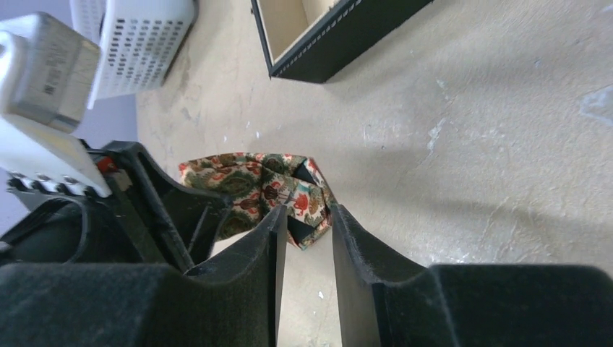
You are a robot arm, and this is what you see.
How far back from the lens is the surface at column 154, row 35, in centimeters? 39.0 centimeters
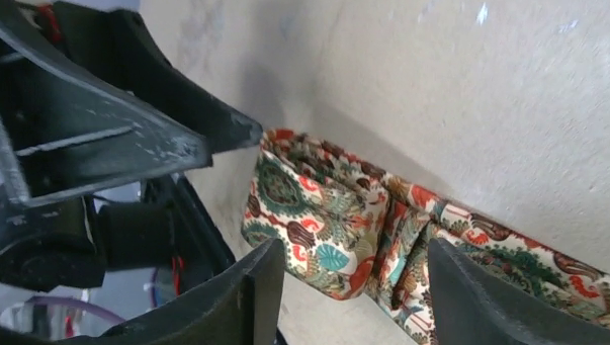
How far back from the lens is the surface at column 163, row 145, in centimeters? 20.7 centimeters
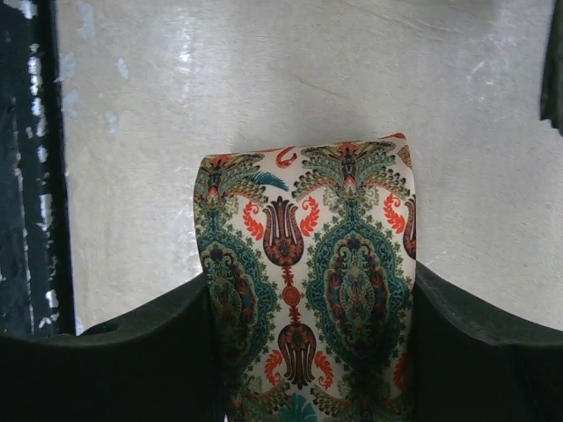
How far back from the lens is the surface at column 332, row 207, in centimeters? 10.4 centimeters
